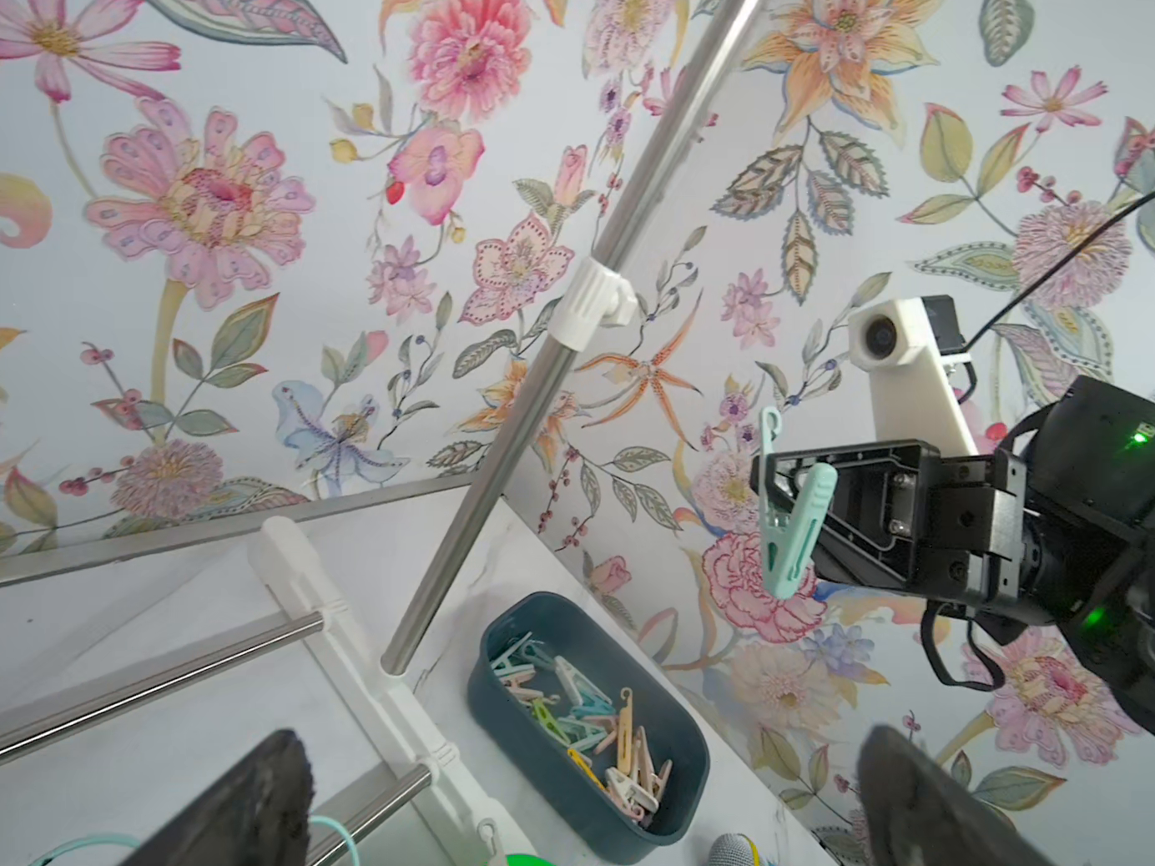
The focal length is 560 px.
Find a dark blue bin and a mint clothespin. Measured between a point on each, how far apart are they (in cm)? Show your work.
Dark blue bin: at (547, 614), depth ≈ 63.5 cm
Mint clothespin: at (791, 531), depth ≈ 22.9 cm
Offset in the image plane ≈ 19.5 cm
Depth offset = 63.5 - 22.9 = 40.6 cm
Straight-line distance = sqrt(offset in the image plane^2 + depth offset^2) = sqrt(19.5^2 + 40.6^2) = 45.0 cm
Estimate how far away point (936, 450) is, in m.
0.259
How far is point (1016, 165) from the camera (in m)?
0.569
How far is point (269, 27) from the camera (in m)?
0.387
